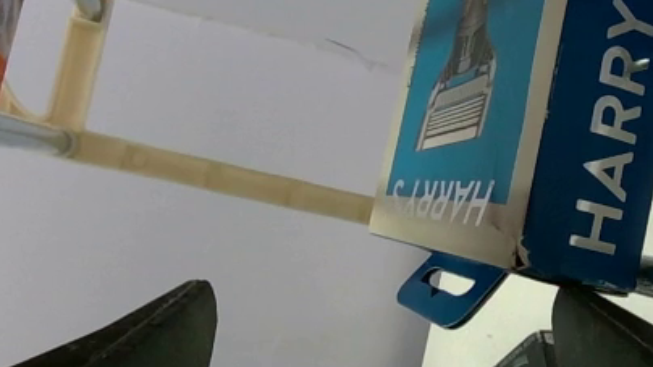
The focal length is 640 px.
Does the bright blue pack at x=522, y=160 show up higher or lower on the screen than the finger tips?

Higher.

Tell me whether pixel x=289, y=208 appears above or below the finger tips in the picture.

Above.

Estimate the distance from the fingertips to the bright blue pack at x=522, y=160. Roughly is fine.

Approx. 4cm.

